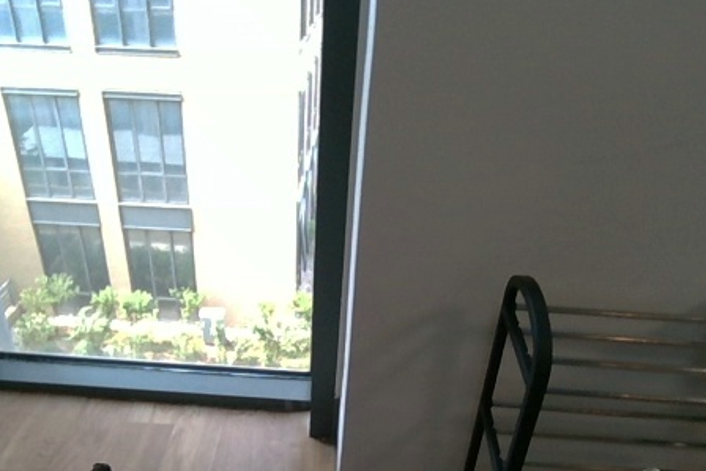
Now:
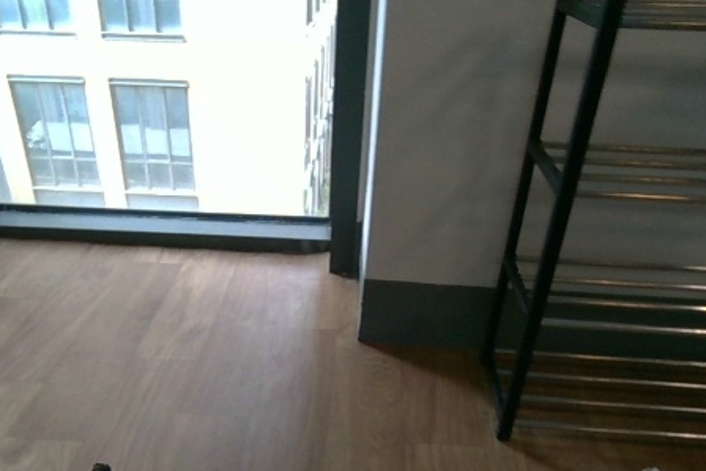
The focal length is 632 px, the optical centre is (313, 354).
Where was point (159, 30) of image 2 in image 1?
[154, 45]
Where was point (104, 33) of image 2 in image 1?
[98, 47]
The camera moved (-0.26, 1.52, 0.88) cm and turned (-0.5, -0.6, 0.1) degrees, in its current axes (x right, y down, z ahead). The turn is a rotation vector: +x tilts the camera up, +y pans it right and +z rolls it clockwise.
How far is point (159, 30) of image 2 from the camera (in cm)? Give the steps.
Match in image 1: (154, 45)
Lens distortion: small
Corrected for the turn = (154, 45) rotated by (0.5, 0.6, -0.1) degrees = (160, 39)
Parallax in y = 39 - 30 = 9 px, too small to triangulate
Estimated depth ≈ 132.9 cm
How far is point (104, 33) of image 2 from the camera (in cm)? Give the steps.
Match in image 1: (98, 47)
Lens distortion: small
Corrected for the turn = (98, 47) rotated by (0.5, 0.6, -0.1) degrees = (104, 42)
Parallax in y = 42 - 33 = 9 px, too small to triangulate
Estimated depth ≈ 134.4 cm
